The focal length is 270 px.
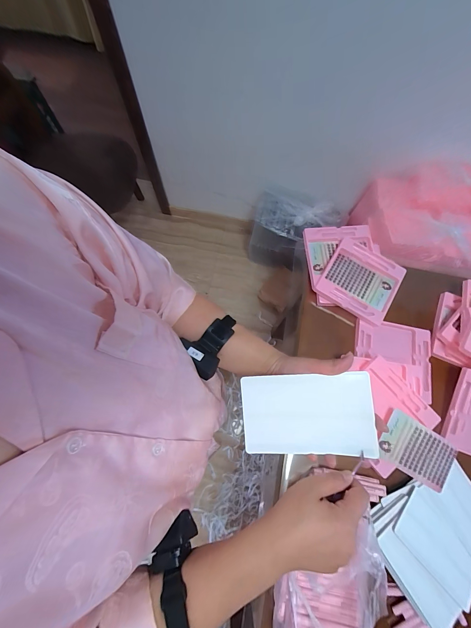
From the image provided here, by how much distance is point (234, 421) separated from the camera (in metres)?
1.38

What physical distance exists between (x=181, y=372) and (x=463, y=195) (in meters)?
1.25

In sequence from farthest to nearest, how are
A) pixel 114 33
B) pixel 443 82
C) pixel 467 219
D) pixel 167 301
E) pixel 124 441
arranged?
1. pixel 467 219
2. pixel 114 33
3. pixel 443 82
4. pixel 167 301
5. pixel 124 441

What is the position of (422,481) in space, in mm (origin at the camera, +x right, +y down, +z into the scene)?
(411, 368, 583)

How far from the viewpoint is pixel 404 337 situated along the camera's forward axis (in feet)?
2.29

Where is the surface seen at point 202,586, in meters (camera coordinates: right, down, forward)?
(-0.034, 0.283, 0.276)

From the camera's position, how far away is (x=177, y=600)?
10.78 inches

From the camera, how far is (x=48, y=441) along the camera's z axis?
0.20 metres

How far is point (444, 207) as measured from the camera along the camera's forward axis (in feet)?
3.30

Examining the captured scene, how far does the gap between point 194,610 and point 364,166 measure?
4.376 ft

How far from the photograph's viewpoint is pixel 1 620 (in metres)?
0.16

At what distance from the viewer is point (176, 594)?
277mm

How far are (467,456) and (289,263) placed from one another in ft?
3.57

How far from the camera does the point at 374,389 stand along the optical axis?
62.2cm

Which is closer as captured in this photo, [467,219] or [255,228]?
[467,219]

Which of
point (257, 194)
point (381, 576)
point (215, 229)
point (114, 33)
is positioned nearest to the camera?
point (381, 576)

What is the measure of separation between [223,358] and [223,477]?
1160 mm

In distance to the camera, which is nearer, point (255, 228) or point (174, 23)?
point (174, 23)

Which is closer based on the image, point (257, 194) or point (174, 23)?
point (174, 23)

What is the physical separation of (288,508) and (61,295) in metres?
0.32

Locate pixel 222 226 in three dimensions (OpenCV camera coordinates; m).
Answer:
(-0.085, -0.584, 1.772)

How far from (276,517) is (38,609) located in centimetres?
21.8

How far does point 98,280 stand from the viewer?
0.25 m
